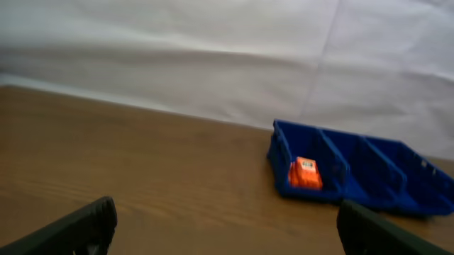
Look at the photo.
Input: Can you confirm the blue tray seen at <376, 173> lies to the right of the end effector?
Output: yes
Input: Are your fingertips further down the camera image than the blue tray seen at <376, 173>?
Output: yes
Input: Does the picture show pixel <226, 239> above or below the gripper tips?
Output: below
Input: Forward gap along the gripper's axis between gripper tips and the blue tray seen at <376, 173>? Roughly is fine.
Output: 11in
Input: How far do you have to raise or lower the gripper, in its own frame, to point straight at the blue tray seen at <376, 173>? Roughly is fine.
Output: down 8in
